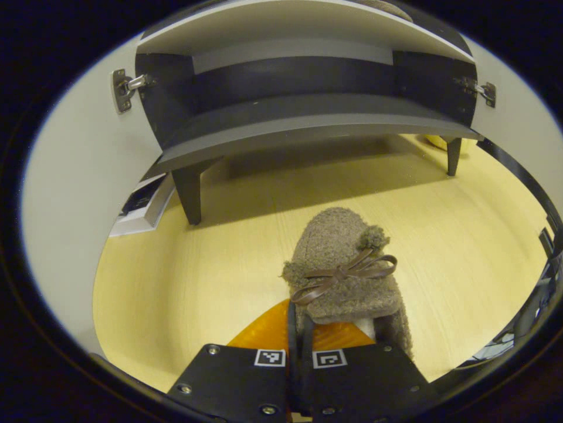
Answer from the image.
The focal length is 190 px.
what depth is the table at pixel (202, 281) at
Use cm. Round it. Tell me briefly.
The estimated depth of the table at pixel (202, 281) from the camera is 17 cm.
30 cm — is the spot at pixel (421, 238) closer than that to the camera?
Yes
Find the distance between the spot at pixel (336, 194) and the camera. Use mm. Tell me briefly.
The camera sees the spot at pixel (336, 194) at a depth of 235 mm.
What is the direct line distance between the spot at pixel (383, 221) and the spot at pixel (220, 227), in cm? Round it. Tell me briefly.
distance from the spot at pixel (383, 221) to the spot at pixel (220, 227) is roughly 20 cm
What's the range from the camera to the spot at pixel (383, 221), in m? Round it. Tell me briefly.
The spot at pixel (383, 221) appears at a camera distance of 0.19 m.
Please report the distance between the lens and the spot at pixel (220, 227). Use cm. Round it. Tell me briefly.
The z-distance from the camera to the spot at pixel (220, 227) is 22 cm.
